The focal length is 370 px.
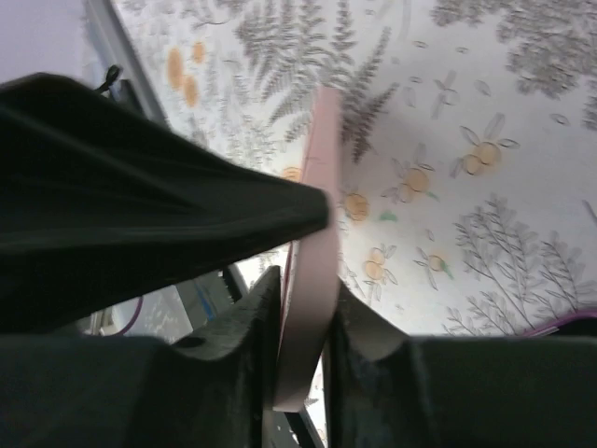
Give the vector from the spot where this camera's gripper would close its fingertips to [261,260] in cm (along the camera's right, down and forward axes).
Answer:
(-3.2, 0.8, 16.0)

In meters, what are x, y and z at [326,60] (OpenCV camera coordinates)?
(0.015, -0.100, 0.216)

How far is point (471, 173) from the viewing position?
16.4 cm

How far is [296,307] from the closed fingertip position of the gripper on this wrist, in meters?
0.054

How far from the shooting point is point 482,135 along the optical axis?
15.7 centimetres

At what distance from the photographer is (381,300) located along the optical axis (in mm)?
216

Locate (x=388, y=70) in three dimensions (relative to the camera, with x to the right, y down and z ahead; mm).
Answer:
(44, -81, 186)

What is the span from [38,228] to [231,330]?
0.141 ft

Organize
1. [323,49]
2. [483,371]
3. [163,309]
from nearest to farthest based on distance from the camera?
[483,371], [323,49], [163,309]

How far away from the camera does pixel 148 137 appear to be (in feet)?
0.314

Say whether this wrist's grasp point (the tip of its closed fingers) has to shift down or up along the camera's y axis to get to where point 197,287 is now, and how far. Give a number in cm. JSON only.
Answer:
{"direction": "down", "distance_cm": 4.8}

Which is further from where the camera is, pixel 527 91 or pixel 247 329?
pixel 527 91

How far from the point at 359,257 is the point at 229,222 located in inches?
5.99

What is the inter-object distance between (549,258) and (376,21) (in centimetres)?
14.0

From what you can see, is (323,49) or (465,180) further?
(323,49)

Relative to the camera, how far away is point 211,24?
12.01 inches

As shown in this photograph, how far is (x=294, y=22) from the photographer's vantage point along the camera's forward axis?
23.1cm

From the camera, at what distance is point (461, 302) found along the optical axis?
17.8cm

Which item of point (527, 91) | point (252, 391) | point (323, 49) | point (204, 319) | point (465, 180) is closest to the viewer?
point (252, 391)

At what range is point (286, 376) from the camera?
0.104 metres

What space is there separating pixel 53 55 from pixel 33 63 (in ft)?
0.113

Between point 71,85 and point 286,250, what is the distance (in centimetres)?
20.2

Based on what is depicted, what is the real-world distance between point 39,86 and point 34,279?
0.055 m

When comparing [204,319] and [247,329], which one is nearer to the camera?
[247,329]

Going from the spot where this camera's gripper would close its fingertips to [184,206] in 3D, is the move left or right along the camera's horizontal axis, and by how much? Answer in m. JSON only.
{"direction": "left", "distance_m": 0.025}

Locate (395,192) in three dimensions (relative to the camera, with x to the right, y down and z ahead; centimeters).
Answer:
(5.0, -1.9, 19.6)

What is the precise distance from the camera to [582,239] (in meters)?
0.136
